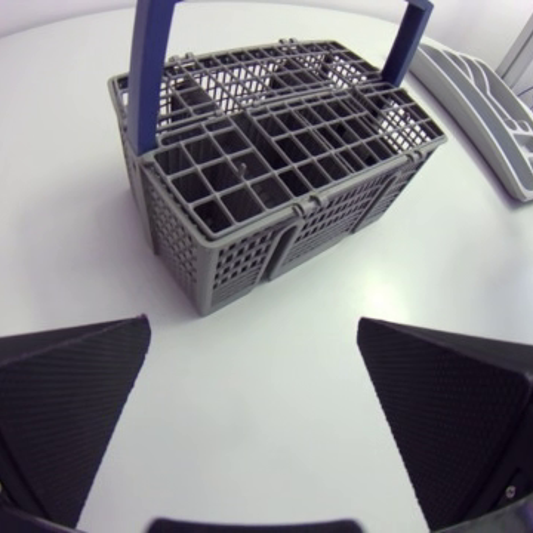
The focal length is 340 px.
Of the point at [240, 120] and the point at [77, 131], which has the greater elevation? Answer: the point at [240, 120]
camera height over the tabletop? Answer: about 0.246 m
